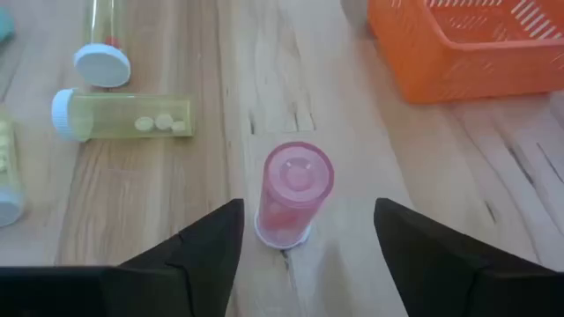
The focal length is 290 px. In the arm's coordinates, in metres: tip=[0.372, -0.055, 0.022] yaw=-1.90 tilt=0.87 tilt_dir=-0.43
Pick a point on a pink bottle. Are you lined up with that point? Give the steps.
Pink bottle: at (293, 194)
Going straight down, the gripper lands at: (310, 208)
Gap right in the picture ≈ -0.010 m
Gap up in the picture ≈ -0.002 m
Picture right, in the arm's axes = (cos(yaw), sin(yaw)) = (cos(-1.90), sin(-1.90)) = (-0.323, -0.946)
Picture up, in the arm's axes = (-sin(yaw), cos(yaw)) = (0.946, -0.323)
Move = gap right × picture right + gap up × picture up = -0.010 × (-0.323, -0.946) + (-0.002) × (0.946, -0.323) = (0.001, 0.010) m
New position = tip + move = (0.372, -0.055) + (0.001, 0.010) = (0.373, -0.045) m
Distance to move = √(0.001² + 0.010²) = 0.010 m
Lined up (within 0.02 m)? 0.010 < 0.02, so yes
